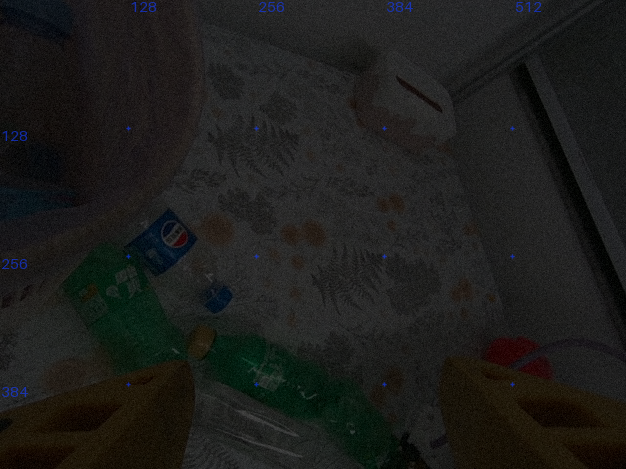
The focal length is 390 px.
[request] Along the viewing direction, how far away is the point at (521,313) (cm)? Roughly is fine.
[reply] Approximately 89 centimetres.
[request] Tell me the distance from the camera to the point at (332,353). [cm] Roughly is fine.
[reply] 50 centimetres.
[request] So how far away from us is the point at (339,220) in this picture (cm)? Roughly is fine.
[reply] The point at (339,220) sits about 59 centimetres away.
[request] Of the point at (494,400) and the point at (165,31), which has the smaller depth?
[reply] The point at (494,400), I think.
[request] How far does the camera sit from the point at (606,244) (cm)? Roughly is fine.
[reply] Roughly 75 centimetres from the viewpoint.
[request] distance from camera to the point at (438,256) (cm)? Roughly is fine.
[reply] Close to 72 centimetres.
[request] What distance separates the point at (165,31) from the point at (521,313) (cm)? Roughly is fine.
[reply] I'd say 96 centimetres.
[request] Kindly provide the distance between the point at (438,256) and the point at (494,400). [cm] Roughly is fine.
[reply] Looks like 68 centimetres.
